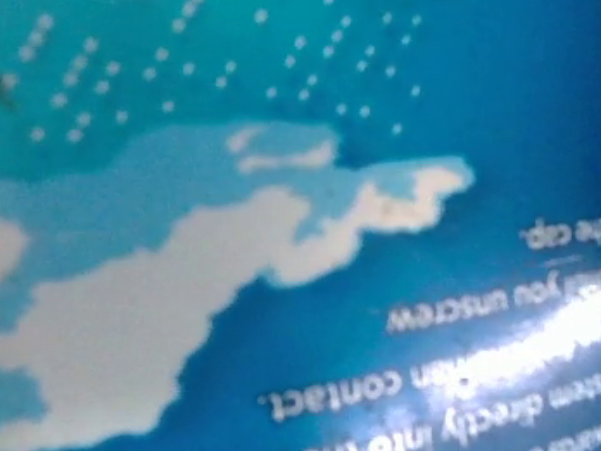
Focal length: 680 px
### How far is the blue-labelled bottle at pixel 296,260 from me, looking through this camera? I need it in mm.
About 48 millimeters.

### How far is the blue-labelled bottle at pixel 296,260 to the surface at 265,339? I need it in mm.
About 6 millimeters.

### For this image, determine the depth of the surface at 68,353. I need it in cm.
About 4.5 centimeters.

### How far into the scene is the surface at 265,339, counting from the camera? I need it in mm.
About 48 millimeters.

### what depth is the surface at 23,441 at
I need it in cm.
About 4.5 centimeters.

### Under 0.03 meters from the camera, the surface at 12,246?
No.

